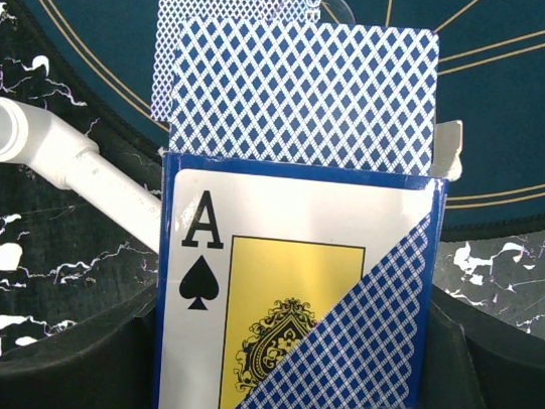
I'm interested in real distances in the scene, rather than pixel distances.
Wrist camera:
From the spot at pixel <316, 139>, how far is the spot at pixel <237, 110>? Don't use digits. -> two centimetres
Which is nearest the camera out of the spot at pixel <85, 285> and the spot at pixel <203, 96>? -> the spot at pixel <203, 96>
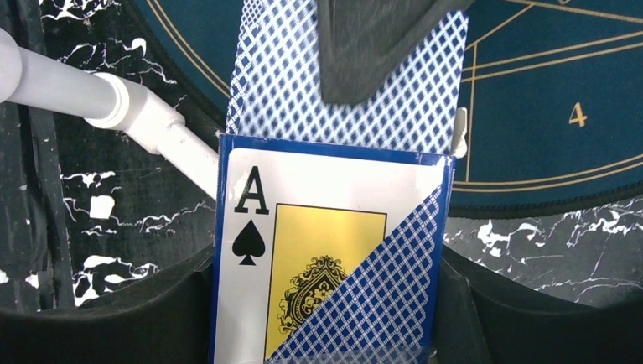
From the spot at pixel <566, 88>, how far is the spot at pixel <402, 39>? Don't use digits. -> twenty centimetres
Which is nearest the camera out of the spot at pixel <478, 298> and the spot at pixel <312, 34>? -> the spot at pixel <478, 298>
